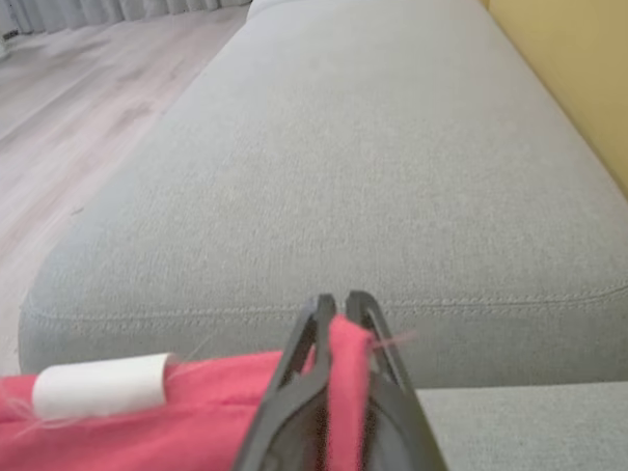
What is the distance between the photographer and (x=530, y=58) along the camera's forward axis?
830 mm

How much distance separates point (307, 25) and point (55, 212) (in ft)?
2.60

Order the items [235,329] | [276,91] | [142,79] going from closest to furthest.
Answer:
1. [235,329]
2. [276,91]
3. [142,79]

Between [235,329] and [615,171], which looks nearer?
[235,329]

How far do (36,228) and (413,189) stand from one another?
110.1 centimetres

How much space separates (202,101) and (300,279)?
0.42 meters

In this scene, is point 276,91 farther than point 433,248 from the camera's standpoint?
Yes

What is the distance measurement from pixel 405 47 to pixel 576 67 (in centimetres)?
25.5

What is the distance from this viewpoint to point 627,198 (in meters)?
0.48

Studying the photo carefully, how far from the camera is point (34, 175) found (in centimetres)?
151.0

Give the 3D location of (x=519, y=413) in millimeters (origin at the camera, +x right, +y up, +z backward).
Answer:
(106, -92, -255)

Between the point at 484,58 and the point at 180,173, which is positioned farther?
the point at 484,58

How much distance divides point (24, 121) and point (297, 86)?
1.67 metres

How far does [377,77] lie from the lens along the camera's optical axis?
2.228ft

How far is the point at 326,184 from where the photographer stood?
467 millimetres

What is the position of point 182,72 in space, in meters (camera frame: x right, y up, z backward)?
(-0.548, 0.679, -2.195)

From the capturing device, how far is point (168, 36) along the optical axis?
2.81 meters

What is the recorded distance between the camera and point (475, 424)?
0.25 m

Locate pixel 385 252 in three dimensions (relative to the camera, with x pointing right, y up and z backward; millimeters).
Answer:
(56, -13, -394)

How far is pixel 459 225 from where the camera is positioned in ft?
1.32

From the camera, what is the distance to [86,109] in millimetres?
1960

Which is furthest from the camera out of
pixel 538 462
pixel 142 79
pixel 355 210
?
pixel 142 79

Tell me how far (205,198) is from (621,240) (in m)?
0.36
